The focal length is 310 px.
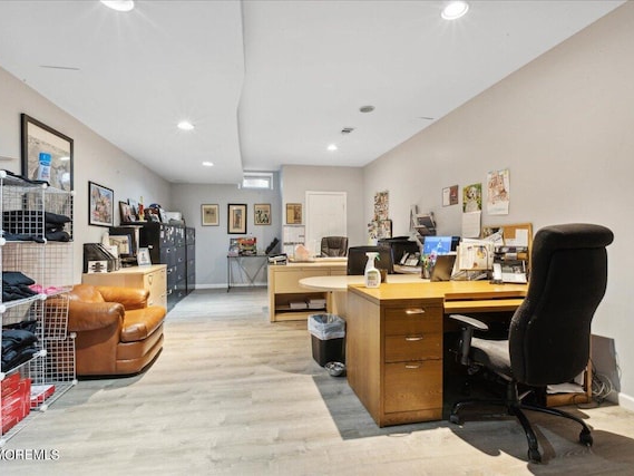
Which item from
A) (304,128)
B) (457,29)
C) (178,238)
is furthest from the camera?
(178,238)

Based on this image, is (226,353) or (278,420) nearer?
(278,420)

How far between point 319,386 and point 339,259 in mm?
2408

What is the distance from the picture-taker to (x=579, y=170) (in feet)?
7.47

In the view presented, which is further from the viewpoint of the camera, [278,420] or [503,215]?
[503,215]

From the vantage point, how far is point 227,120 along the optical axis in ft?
10.7

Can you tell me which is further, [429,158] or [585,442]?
[429,158]

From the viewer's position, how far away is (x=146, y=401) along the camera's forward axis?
84.1 inches

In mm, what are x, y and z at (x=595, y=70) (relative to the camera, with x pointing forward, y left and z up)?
(2171, -1903, 1144)

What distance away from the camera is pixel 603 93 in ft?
6.98

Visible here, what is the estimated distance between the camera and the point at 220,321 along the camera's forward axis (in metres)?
4.15

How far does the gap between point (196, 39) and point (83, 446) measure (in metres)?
2.47

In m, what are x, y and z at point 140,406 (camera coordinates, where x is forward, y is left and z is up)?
(2.07, 1.22, -1.17)

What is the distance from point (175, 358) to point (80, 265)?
1491 millimetres

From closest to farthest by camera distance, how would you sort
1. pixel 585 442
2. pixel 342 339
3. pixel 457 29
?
1. pixel 585 442
2. pixel 457 29
3. pixel 342 339

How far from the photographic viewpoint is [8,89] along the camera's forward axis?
87.3 inches

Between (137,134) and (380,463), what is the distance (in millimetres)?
4020

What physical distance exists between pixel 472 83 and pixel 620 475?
295cm

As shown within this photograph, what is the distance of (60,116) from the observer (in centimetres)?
287

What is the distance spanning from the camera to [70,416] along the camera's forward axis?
194 centimetres

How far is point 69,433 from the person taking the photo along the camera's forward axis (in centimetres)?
177

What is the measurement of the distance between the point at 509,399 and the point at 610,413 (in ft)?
2.53

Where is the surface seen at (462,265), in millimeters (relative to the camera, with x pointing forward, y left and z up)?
(2589, -1208, -231)
